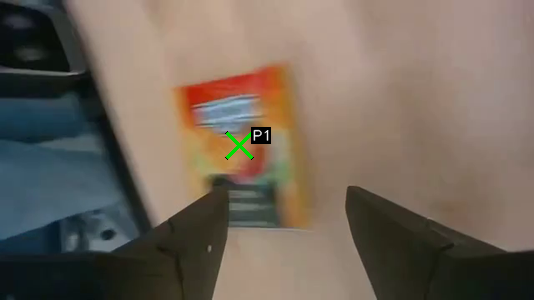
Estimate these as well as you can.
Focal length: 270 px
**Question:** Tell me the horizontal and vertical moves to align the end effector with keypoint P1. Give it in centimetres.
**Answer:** 2.2 cm to the left; 1.3 cm up

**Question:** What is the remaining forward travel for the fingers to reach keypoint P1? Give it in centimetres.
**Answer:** 2.6 cm

